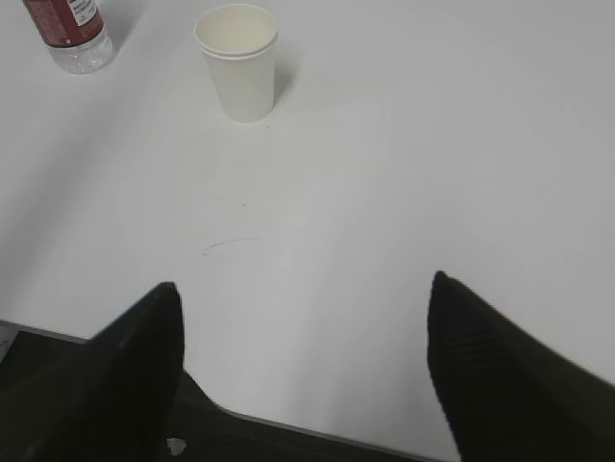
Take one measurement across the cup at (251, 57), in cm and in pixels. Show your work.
Real span ~ 6.1 cm
Edges: (211, 74), (275, 48)
Span in the image = sqrt((275 - 211)**2 + (74 - 48)**2) = 69 px
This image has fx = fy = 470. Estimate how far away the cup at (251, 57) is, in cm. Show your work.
Depth = focal length * real span / span in the image = 470 * 6.1 / 69 = 41.6 cm
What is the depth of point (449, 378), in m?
0.107
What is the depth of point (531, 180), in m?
0.429
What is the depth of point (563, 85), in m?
0.502
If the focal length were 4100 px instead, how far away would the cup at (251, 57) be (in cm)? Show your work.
Depth = focal length * real span / span in the image = 4100 * 6.1 / 69 = 362.5 cm
